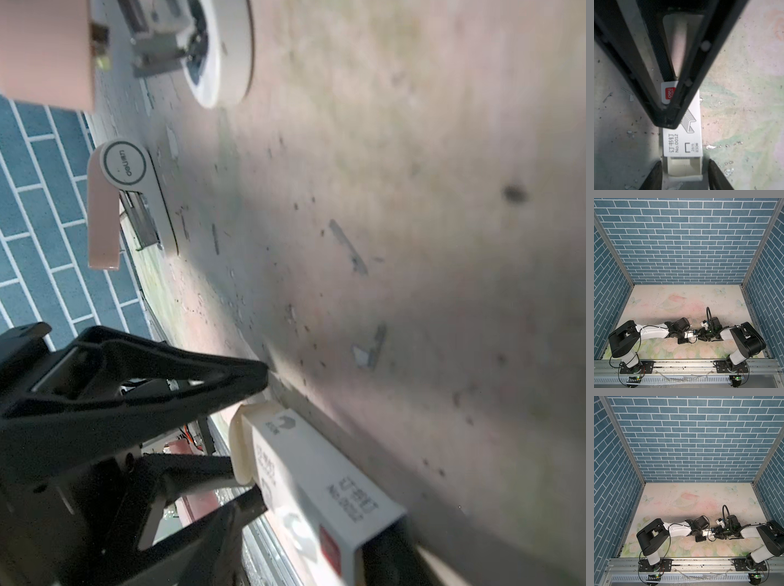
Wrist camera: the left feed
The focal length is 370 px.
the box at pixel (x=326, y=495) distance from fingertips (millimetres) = 14
